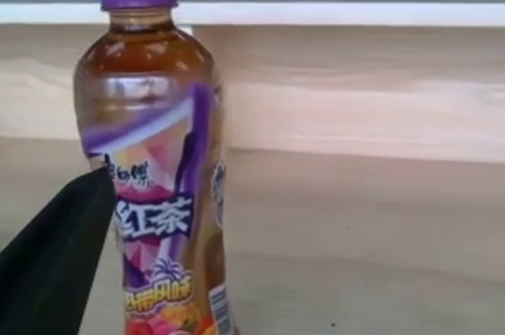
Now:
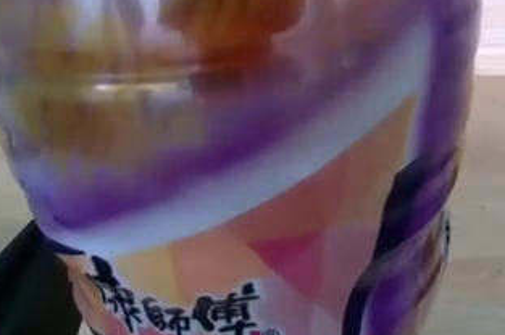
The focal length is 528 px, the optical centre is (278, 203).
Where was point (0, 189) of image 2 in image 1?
[2, 212]
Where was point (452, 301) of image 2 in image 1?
[293, 277]
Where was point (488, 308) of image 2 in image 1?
[313, 280]
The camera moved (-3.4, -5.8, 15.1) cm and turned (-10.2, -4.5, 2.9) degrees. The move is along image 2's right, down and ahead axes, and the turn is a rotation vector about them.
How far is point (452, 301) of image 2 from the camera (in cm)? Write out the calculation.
In image 1: (293, 277)
Lens distortion: small
With the camera's turn undone = (293, 277) rotated by (10.2, 4.5, -2.9) degrees = (336, 181)
Shift in y = 181 - 301 = -120 px
Pixels from centre = 181 - 203 = -22 px
Depth = (focal length × move down - pixels from centre × move ahead) / shift = (528 × (-5.8) - (-22) × 15.1) / (-120) = (-3062.4 - (-332.2)) / (-120) = -2730.2 / (-120) = 22.8 cm
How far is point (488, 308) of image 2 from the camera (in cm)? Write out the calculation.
In image 1: (313, 280)
Lens distortion: small
With the camera's turn undone = (313, 280) rotated by (10.2, 4.5, -2.9) degrees = (356, 183)
Shift in x = 356 - 488 = -132 px
Pixels from centre = 356 - 278 = 78 px
Depth = (focal length × move right - pixels from centre × move ahead) / shift = (528 × (-3.4) - 78 × 15.1) / (-132) = (-1795.2 - 1177.8) / (-132) = -2973 / (-132) = 22.5 cm
